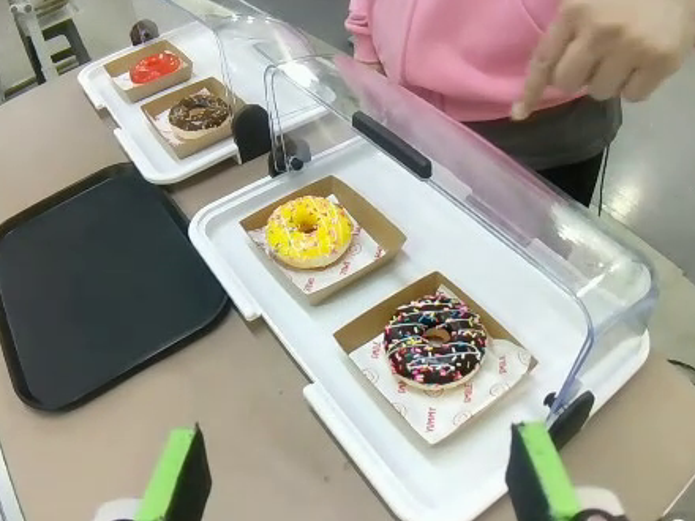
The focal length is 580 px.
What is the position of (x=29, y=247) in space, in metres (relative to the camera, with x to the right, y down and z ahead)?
(-0.446, -0.020, 0.725)

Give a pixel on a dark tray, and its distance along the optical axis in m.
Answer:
[100,281], 0.653 m

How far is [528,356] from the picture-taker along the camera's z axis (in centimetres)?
46.6

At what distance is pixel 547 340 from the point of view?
1.602 feet

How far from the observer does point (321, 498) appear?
431mm

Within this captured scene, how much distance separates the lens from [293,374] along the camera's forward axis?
1.696 feet

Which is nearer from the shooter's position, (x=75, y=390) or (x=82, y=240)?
(x=75, y=390)

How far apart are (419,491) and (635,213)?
1.622 meters

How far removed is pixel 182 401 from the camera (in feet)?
1.690

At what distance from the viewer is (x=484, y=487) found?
405 mm

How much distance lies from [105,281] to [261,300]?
0.219 metres

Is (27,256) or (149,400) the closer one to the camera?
(149,400)

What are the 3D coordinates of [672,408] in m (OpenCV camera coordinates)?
(0.282, 0.126, 0.434)

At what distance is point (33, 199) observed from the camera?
0.793m

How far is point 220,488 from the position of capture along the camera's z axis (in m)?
0.450

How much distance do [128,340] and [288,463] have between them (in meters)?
0.236

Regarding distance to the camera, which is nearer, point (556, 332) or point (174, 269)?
point (556, 332)

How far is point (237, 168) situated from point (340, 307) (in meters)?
0.296
